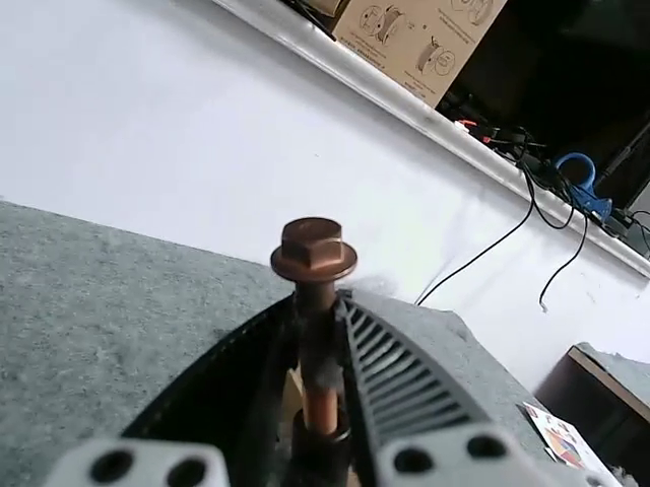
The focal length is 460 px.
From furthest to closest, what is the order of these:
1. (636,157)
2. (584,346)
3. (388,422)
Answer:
(584,346) > (636,157) > (388,422)

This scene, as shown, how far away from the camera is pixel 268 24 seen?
1.308ft

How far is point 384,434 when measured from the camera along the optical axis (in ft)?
0.26

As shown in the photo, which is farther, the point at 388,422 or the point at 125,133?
the point at 125,133

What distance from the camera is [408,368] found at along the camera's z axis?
95 mm

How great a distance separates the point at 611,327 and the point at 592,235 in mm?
397

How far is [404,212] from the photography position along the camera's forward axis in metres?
0.64

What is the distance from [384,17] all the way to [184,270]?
319mm

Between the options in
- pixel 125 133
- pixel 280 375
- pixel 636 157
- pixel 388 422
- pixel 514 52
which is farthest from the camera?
pixel 636 157

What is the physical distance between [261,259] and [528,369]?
74.3 cm

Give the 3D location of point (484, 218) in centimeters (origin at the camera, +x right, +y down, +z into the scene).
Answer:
(25.0, -4.0, 72.0)

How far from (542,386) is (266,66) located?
3.300 ft

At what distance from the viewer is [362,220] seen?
612 mm

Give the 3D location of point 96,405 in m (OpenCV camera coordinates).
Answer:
(-0.134, 0.095, 0.270)

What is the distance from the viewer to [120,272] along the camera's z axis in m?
0.40

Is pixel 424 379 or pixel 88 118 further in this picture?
pixel 88 118

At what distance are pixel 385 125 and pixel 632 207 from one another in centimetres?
68.7

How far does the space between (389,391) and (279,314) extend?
0.04 meters

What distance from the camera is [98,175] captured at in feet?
1.40

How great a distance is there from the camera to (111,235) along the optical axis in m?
0.44

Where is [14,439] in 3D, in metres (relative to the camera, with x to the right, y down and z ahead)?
(-0.154, 0.097, 0.226)

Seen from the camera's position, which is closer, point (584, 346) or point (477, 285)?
point (477, 285)

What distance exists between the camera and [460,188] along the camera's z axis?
0.66m
